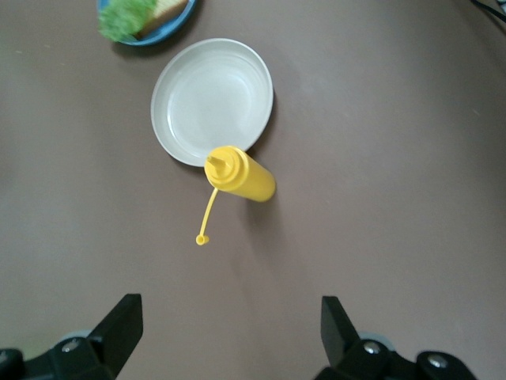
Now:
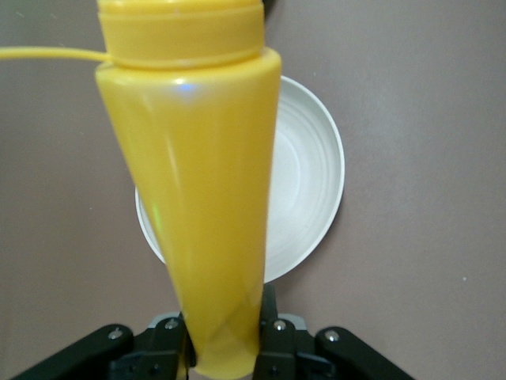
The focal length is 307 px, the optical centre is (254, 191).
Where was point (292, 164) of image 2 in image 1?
[243, 87]
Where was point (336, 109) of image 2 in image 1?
[258, 49]
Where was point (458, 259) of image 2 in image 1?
[340, 106]
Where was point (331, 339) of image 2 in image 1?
on the gripper
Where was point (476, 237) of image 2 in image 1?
[346, 92]
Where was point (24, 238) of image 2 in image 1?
[83, 196]
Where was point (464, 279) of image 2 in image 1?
[345, 114]
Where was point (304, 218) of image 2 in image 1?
[257, 113]
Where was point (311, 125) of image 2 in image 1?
[246, 61]
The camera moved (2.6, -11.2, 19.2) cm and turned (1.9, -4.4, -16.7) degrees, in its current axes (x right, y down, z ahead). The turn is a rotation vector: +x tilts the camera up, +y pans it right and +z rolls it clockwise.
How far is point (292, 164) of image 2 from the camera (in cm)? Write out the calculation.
Match in image 1: (243, 87)
Lens distortion: small
Corrected for the turn = (243, 87) rotated by (-1.9, 4.4, 16.7) degrees = (295, 102)
Shift in y = 102 - 164 = -62 px
Pixels from centre = 102 - 191 = -89 px
Depth = (focal length · move down - pixels from centre · move ahead) / shift = (307 · (-11.2) - (-89) · 19.2) / (-62) = (-3438.4 - (-1708.8)) / (-62) = -1729.6 / (-62) = 27.9 cm
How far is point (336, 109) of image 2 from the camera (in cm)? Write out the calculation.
Match in image 1: (258, 49)
Lens distortion: small
Corrected for the turn = (258, 49) rotated by (-1.9, 4.4, 16.7) degrees = (320, 70)
Shift in y = 70 - 109 = -39 px
Pixels from centre = 70 - 191 = -121 px
Depth = (focal length · move down - pixels from centre · move ahead) / shift = (307 · (-11.2) - (-121) · 19.2) / (-39) = (-3438.4 - (-2323.2)) / (-39) = -1115.2 / (-39) = 28.6 cm
